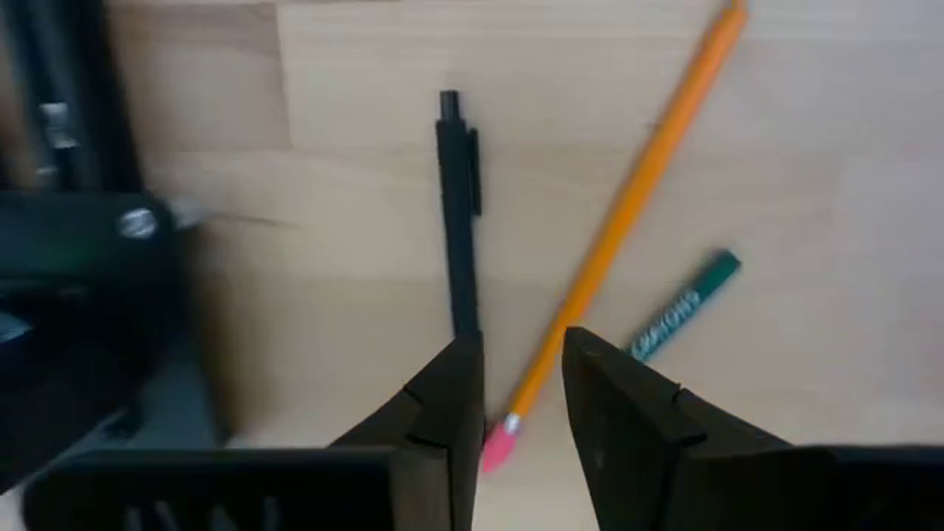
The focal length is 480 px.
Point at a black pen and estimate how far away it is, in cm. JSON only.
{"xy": [459, 221], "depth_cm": 16.8}
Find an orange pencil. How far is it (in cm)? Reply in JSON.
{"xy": [634, 192], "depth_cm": 16.2}
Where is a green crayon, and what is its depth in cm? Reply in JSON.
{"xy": [682, 307], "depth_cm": 17.4}
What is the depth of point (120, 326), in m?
0.166
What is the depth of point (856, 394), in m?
0.185
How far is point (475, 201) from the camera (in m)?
0.168
